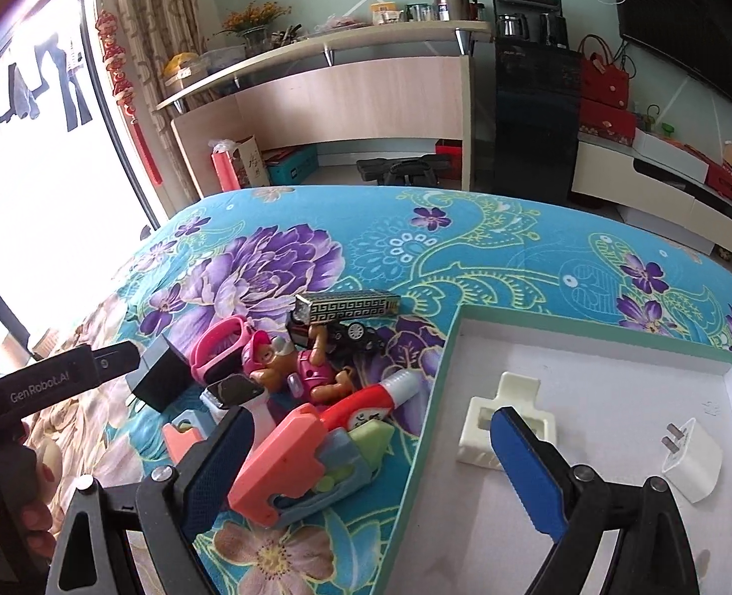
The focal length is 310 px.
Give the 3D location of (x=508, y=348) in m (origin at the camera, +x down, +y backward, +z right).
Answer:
(0.035, -0.196, 0.100)

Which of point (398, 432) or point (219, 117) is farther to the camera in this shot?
point (219, 117)

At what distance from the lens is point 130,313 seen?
0.29m

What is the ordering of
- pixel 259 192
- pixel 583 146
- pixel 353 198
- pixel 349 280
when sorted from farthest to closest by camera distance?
1. pixel 583 146
2. pixel 259 192
3. pixel 353 198
4. pixel 349 280

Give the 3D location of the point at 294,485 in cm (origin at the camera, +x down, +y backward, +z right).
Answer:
(9.1, -12.7, -3.6)

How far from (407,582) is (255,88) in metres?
1.81

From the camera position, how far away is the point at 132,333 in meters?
0.27

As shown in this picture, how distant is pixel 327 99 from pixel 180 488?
5.073ft

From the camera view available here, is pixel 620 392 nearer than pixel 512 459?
No

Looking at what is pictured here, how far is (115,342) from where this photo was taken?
25.9cm

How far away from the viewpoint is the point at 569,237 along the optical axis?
269mm

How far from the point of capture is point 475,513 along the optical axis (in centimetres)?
12.4

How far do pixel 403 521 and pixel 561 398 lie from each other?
0.416 ft

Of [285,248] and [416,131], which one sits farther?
[416,131]

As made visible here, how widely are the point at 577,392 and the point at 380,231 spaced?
0.778 ft

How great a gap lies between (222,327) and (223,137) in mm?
1499

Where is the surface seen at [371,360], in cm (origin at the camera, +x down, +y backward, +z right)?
(4.5, -21.3, 0.4)

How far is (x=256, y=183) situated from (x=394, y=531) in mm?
1498

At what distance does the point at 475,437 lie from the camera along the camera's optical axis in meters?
0.13

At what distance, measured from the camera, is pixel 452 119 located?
1.14 meters

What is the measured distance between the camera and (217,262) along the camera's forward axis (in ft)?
1.09

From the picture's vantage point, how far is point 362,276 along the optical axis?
10.77 inches

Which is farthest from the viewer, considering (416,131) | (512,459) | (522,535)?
(416,131)
